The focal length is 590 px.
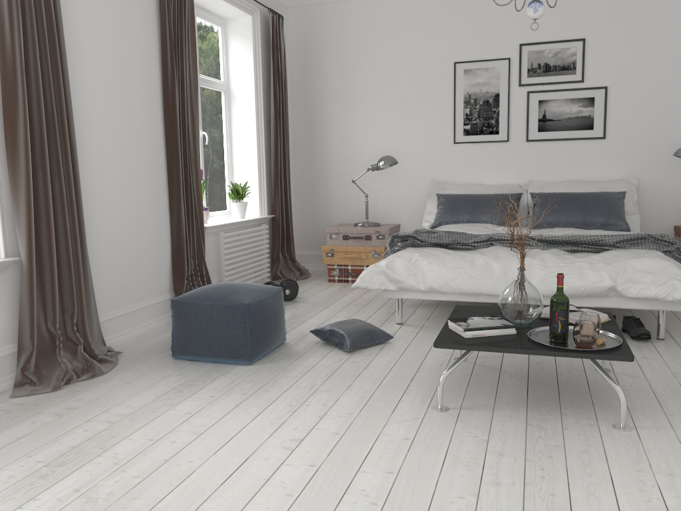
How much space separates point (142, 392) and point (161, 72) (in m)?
2.40

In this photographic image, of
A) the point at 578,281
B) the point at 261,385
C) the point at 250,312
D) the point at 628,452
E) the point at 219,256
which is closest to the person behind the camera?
the point at 628,452

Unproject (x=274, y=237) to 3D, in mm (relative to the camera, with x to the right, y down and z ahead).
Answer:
(-671, -181, 6042)

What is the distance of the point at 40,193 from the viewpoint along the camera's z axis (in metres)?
3.10

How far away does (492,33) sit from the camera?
19.1 ft

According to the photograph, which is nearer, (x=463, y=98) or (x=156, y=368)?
(x=156, y=368)

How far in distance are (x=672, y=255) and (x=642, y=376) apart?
1.17 m

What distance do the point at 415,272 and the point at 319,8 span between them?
3.68m

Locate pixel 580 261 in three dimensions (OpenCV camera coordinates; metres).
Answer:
(1.52, 0.04, 3.73)

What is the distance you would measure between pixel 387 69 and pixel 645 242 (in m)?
3.32

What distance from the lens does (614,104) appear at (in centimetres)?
557

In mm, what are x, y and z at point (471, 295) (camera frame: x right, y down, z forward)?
(880, 265, 3950)

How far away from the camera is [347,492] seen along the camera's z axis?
6.54 feet

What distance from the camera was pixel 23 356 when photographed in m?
3.05

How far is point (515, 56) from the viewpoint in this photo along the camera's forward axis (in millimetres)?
5782

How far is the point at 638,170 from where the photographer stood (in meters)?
5.58

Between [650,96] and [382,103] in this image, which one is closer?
[650,96]

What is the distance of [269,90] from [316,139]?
788 mm

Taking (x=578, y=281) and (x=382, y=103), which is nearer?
(x=578, y=281)

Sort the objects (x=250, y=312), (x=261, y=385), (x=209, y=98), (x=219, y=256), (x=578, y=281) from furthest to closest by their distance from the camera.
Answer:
(x=209, y=98) → (x=219, y=256) → (x=578, y=281) → (x=250, y=312) → (x=261, y=385)

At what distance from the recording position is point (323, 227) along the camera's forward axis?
21.8ft

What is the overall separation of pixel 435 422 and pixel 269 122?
167 inches

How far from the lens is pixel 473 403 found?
2.74 m
